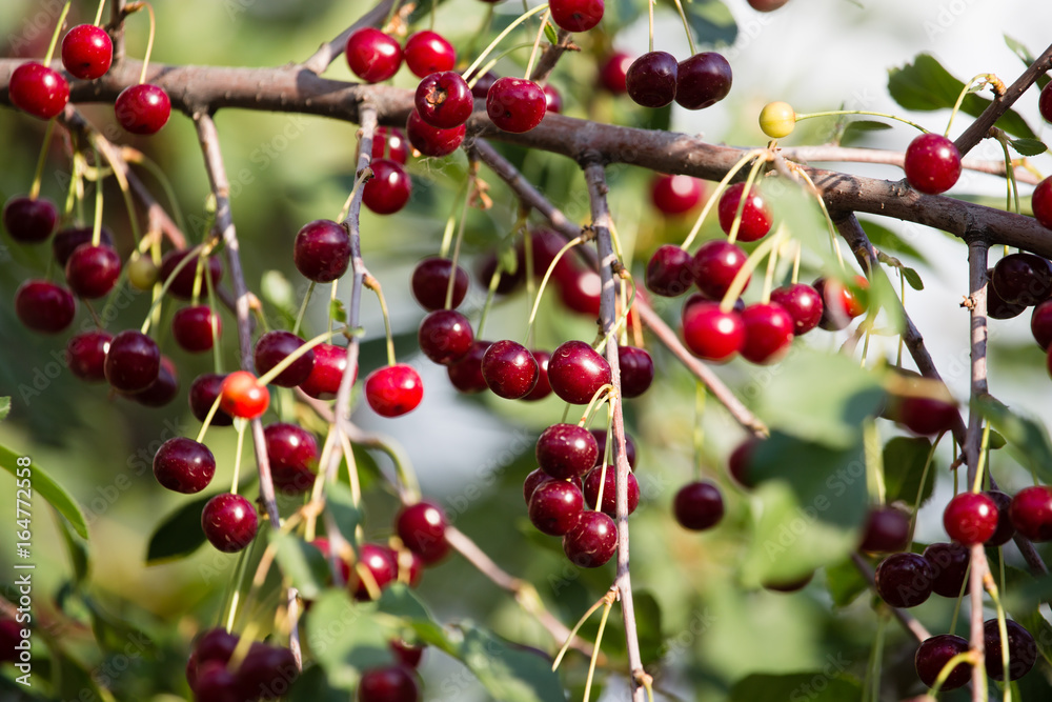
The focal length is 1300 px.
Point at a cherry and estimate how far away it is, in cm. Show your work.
Pixel: (290, 457)
Endpoints: (281, 422), (301, 494)
Apparent size = √((301 − 281)² + (494 − 422)²) = 75 px
Actual size ≈ 1.8 cm
Distance from the camera = focal length × actual size / apparent size = 1300 × 1.8 / 75 = 31.2 cm
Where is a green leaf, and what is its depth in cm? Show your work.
Pixel: (944, 94)
Endpoints: (889, 71), (1036, 135)
Apparent size = √((1036 − 889)² + (135 − 71)²) = 160 px
Actual size ≈ 4.5 cm
Distance from the camera = focal length × actual size / apparent size = 1300 × 4.5 / 160 = 36.6 cm
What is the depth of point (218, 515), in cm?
29.1
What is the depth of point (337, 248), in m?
0.293
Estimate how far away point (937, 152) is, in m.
0.281
